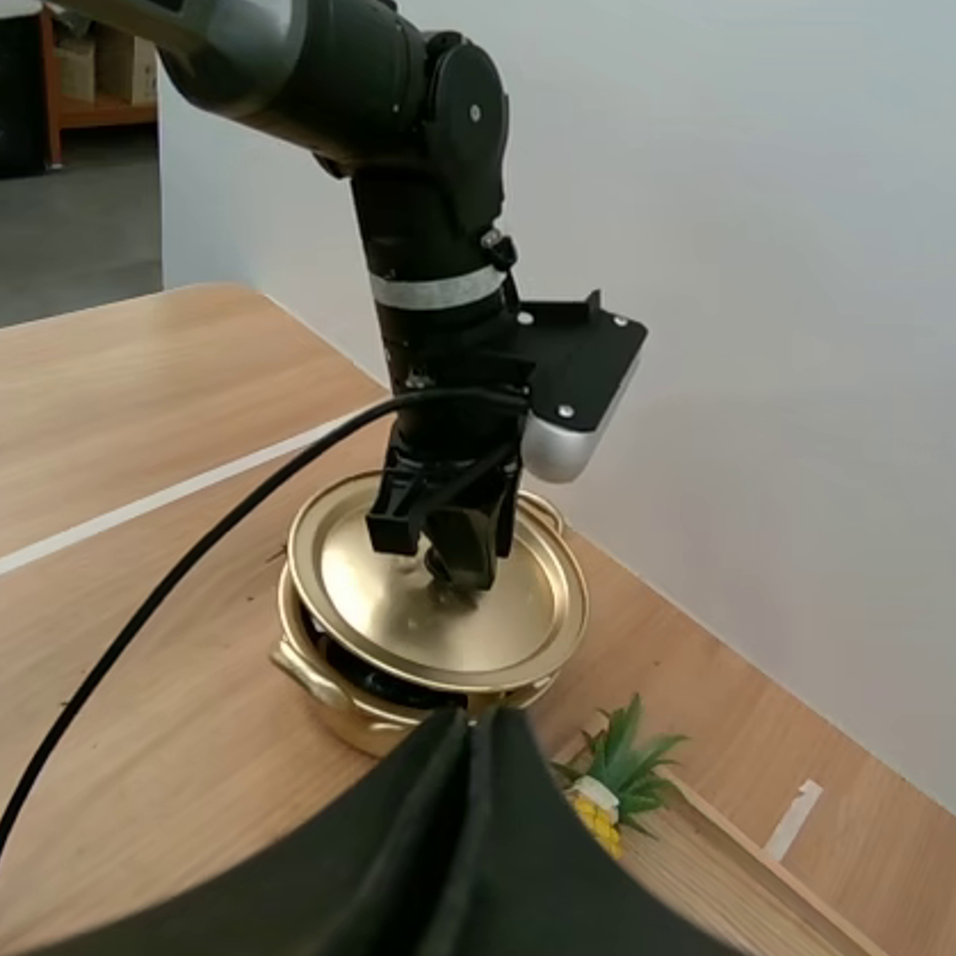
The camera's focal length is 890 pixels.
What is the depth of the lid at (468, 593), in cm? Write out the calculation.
Actual size: about 16.6 cm
Edge pixels: (287, 556), (585, 617)
Size in the image = sqrt((585 - 287)^2 + (617 - 556)^2) = 304 px
Distance = focal length * actual size / size in the image = 890 * 16.6 / 304 = 48.6 cm
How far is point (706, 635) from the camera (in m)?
0.658
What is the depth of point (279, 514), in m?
0.620
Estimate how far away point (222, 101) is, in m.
0.281
